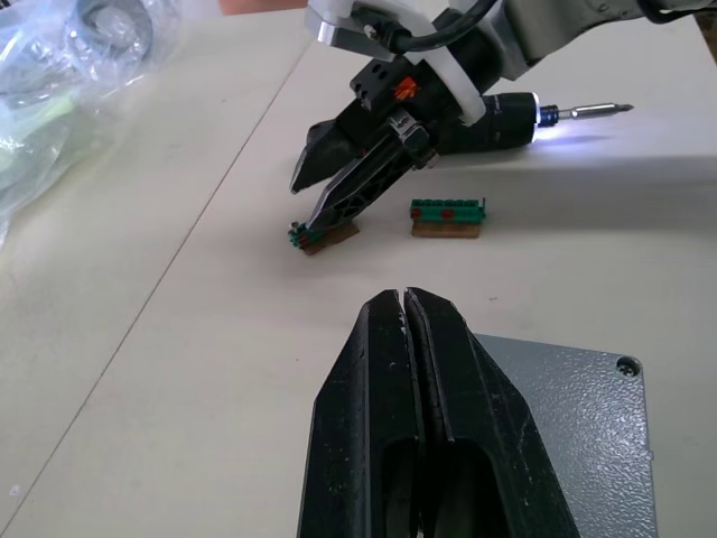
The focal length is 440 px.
The camera's distance to pixel 338,418 comes out to 6.2cm.
The range from the camera to the electric screwdriver near 527,112 is 31.7cm.
Pixel 26,408 lies at a distance from the electric screwdriver near 527,112 of about 38.7cm.
The estimated depth of pixel 180,237 from the camera is 34.9cm.
Ranking pixel 473,374 and pixel 201,414 by depth, the farther comes out as pixel 201,414.
Pixel 337,243 is at a depth of 30.9cm.
Of pixel 26,408 and pixel 240,452, the one in front from the camera's view is pixel 240,452.
